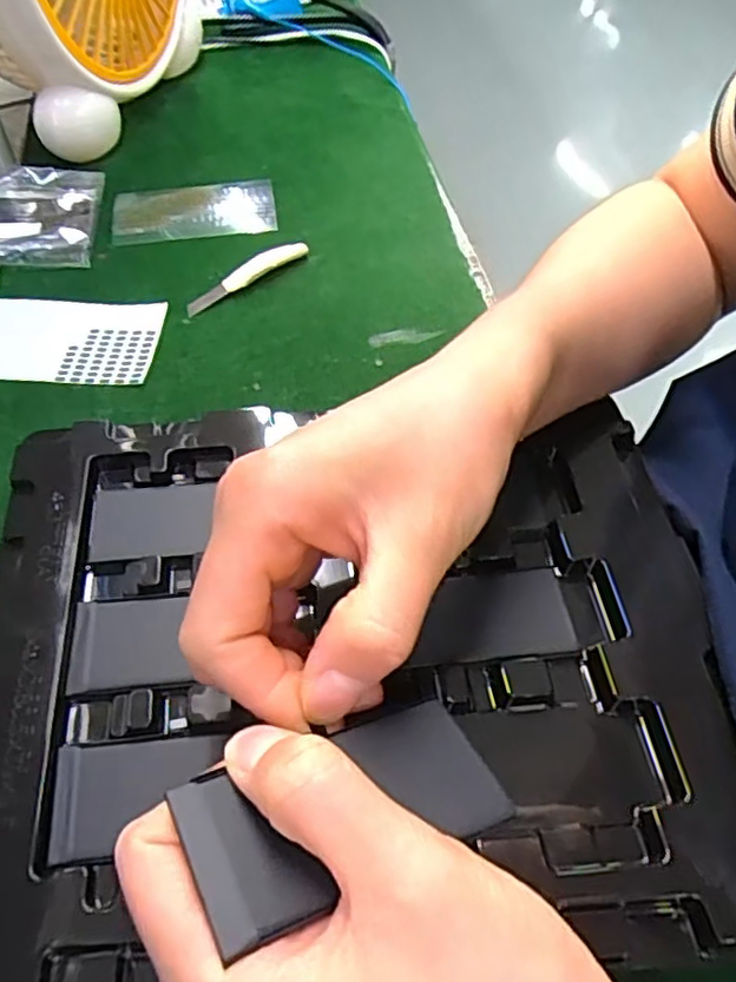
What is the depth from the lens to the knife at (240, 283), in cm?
43.9
